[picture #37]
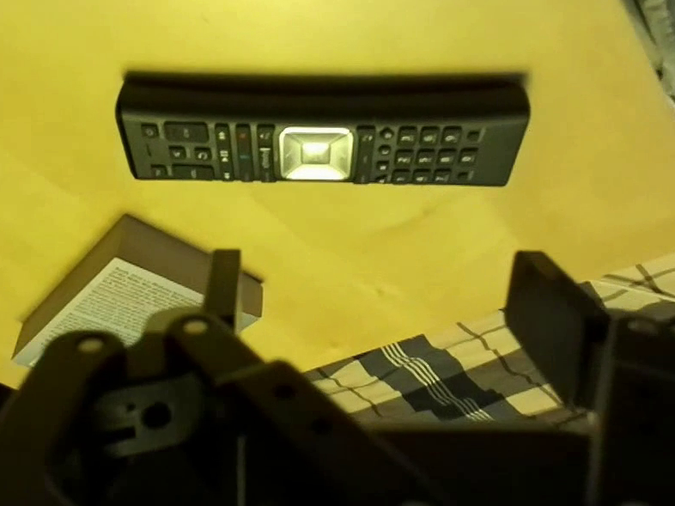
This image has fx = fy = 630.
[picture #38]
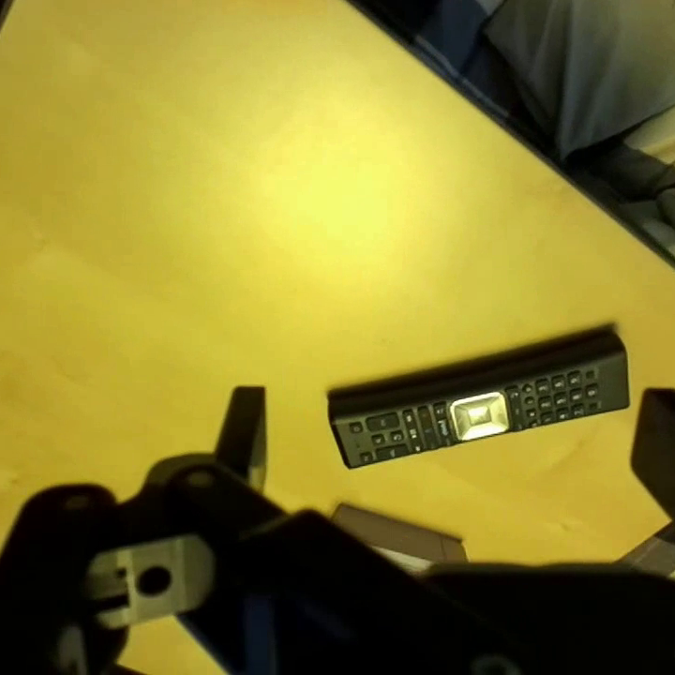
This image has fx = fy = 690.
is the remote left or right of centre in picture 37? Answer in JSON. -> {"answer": "left"}
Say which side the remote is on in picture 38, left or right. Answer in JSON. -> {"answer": "right"}
